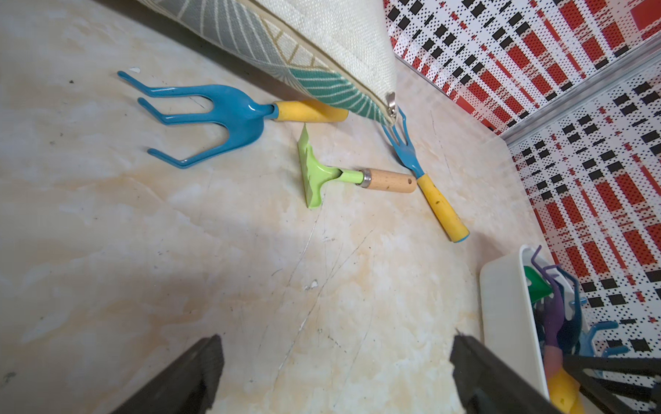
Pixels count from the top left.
Input: Could you tell me how far apart the spot at (153,42) and the spot at (60,9) really are? Use a full sentence.
Output: Measured in 3D, the distance from the spot at (153,42) to the spot at (60,9) is 5.7 centimetres.
Input: Which of the spot at (153,42) and the spot at (551,214) is the camera farther from? Use a full sentence.
Output: Between the spot at (153,42) and the spot at (551,214), the greater distance from the camera belongs to the spot at (551,214).
Input: Depth to the spot at (160,237), please. Use a full sentence.
Output: The z-distance from the camera to the spot at (160,237) is 16.9 centimetres.
